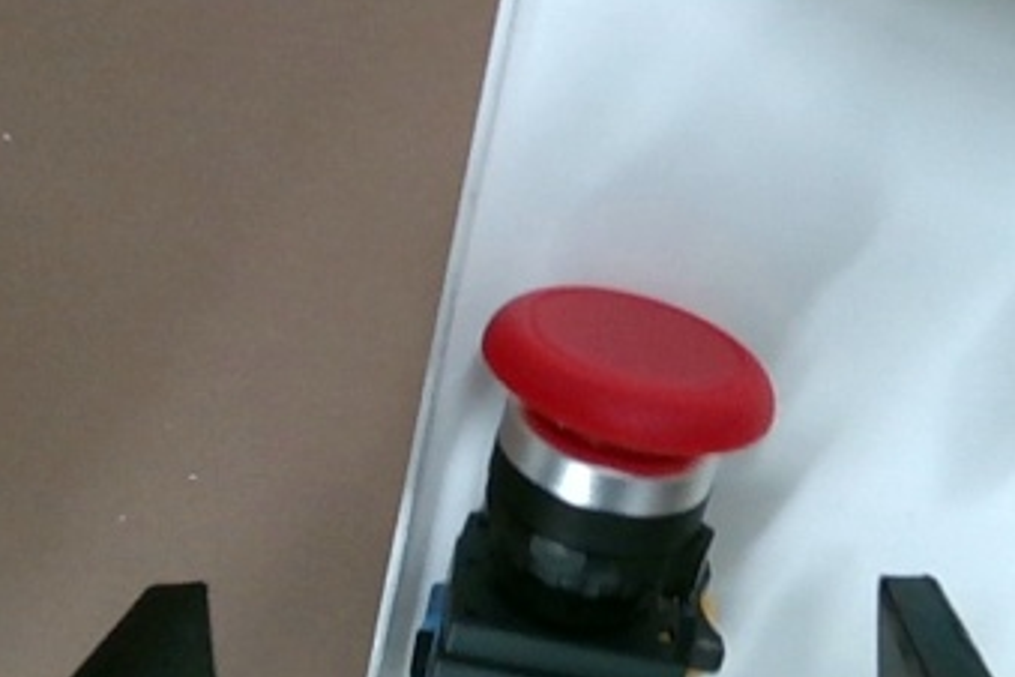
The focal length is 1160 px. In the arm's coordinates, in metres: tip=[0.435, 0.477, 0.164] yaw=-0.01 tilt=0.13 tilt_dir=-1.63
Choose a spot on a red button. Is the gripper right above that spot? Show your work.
Red button: pixel (618, 369)
Where the gripper would land: (551, 530)
Gap right in the image ≈ 0.011 m
Gap up in the image ≈ 0.023 m
Image right, in the arm's axes = (cos(yaw), sin(yaw)) = (cos(-0.01), sin(-0.01)) = (1.000, -0.010)
Image up, in the arm's axes = (-sin(yaw), cos(yaw)) = (0.010, 1.000)
Move = gap right × image right + gap up × image up = 0.011 × (1.000, -0.010) + 0.023 × (0.010, 1.000) = (0.011, 0.023) m
New position = tip + move = (0.435, 0.477) + (0.011, 0.023) = (0.446, 0.500) m
Distance to move = √(0.011² + 0.023²) = 0.025 m
Lined up (within 0.02 m)? 0.025 ≥ 0.02, so no
